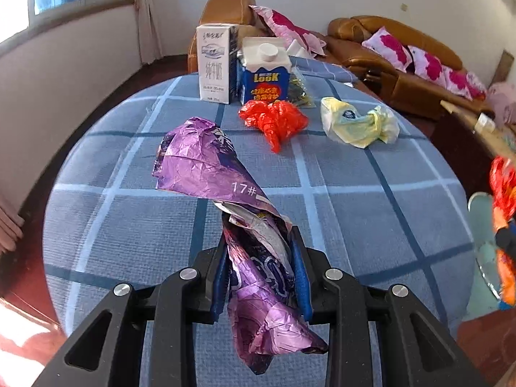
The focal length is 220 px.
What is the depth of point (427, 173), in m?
0.256
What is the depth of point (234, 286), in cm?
8.3
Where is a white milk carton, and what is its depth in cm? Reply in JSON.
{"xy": [216, 40], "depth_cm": 27.9}
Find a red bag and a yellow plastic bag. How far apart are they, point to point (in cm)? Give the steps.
Red bag: pixel (279, 120), depth ≈ 27.1 cm
Yellow plastic bag: pixel (343, 125), depth ≈ 28.2 cm
Difference in the image plane ≈ 8.9 cm
Depth difference = 28.2 - 27.1 = 1.1 cm
Distance = √(difference in the image plane² + depth difference²) = √(8.9² + 1.1²) = 9.0 cm
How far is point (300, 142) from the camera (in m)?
0.291
